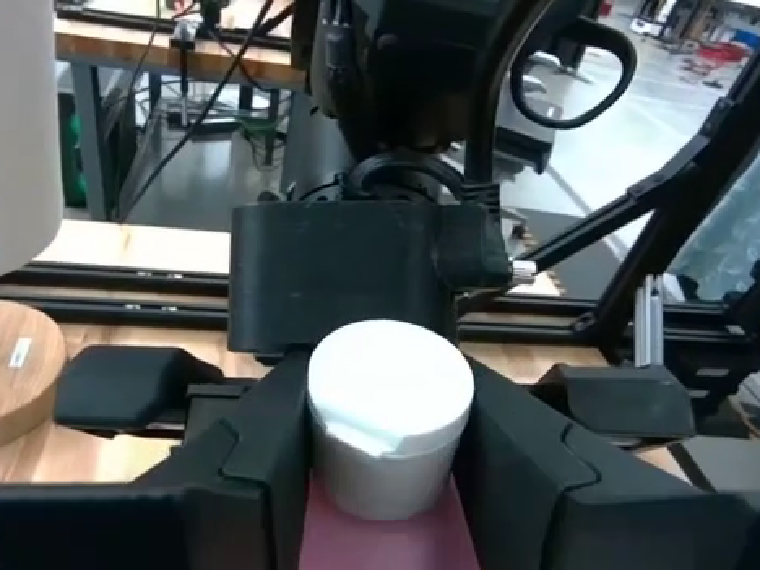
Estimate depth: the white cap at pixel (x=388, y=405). 8.2 cm or so.
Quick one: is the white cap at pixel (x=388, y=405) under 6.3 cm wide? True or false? True.
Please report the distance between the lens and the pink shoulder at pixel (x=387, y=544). The camera is 9.0 cm from the pink shoulder at pixel (x=387, y=544).
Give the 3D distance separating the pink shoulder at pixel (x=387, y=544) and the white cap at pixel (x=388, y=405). Roughly 2.7 cm in a straight line.
